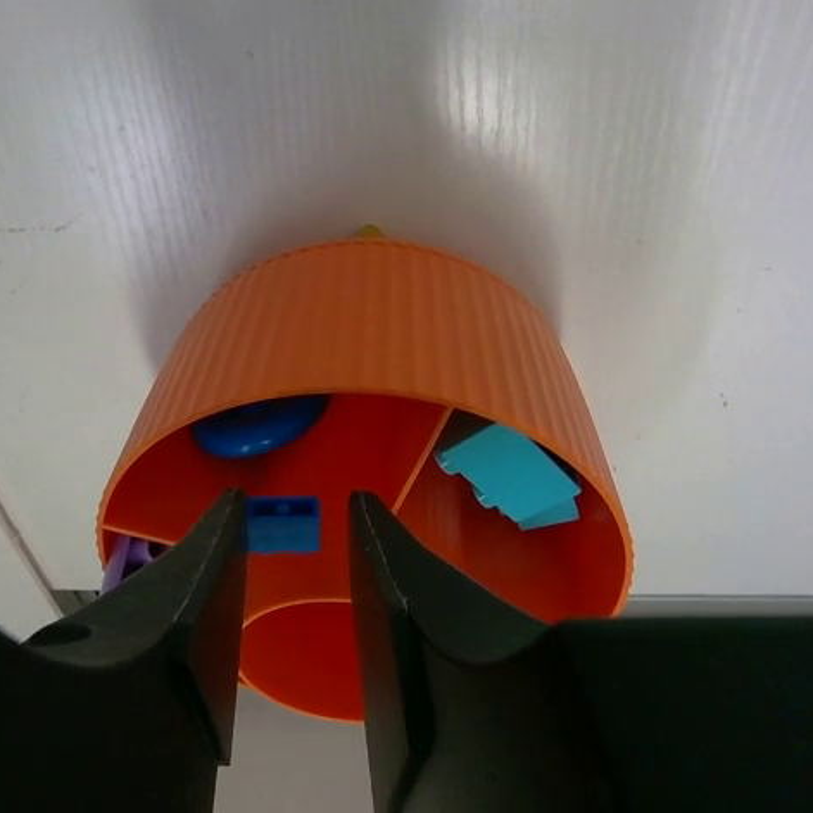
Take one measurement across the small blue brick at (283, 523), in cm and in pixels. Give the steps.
True size: about 1.1 cm
Opposite edges: (283, 497), (283, 553)
Size in the image = 553 - 497 = 56 px
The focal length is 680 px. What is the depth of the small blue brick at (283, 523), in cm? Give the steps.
Depth = focal length * true size / size in the image = 680 * 1.1 / 56 = 13.4 cm
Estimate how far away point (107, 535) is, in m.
0.193
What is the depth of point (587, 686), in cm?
3.3
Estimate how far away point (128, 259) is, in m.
0.239
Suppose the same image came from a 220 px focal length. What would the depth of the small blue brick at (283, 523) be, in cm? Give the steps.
Depth = focal length * true size / size in the image = 220 * 1.1 / 56 = 4.3 cm
